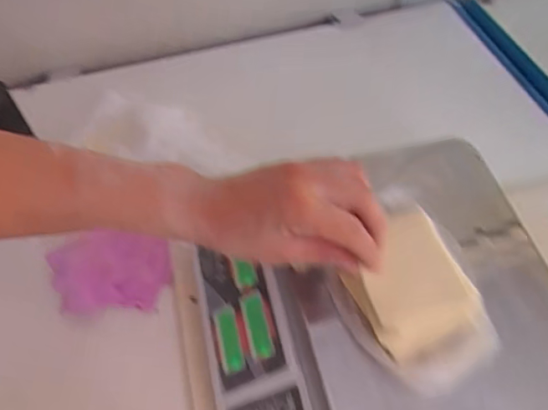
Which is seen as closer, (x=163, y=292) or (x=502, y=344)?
(x=502, y=344)

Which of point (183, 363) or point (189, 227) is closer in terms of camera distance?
point (189, 227)

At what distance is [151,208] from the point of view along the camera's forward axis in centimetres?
36.0

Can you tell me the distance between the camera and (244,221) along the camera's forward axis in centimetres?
35.0

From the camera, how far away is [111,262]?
1.796 ft

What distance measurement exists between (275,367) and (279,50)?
577 mm

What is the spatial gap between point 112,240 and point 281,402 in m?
0.26

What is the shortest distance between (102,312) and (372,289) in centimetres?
31.1

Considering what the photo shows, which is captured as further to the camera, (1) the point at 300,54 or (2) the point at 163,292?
(1) the point at 300,54

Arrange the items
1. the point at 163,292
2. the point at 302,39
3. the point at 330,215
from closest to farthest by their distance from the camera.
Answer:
the point at 330,215 → the point at 163,292 → the point at 302,39

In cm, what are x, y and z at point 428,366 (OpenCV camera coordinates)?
(12.1, 12.7, 39.2)

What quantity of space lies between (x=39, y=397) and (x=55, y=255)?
0.15 metres

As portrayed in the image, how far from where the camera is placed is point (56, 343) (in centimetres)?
53.2

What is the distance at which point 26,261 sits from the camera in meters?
0.61

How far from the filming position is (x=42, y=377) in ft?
1.68

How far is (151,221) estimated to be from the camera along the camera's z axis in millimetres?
366

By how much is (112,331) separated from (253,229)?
0.913ft

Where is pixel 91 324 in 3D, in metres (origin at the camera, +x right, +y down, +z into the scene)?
(-0.203, 0.133, 0.539)

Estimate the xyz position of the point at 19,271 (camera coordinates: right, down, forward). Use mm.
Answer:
(-321, 85, 609)

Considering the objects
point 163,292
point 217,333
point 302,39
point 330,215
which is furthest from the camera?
point 302,39

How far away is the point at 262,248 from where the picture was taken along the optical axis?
0.36 metres

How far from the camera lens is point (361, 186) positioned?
38.3cm

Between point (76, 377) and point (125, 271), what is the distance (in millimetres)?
122
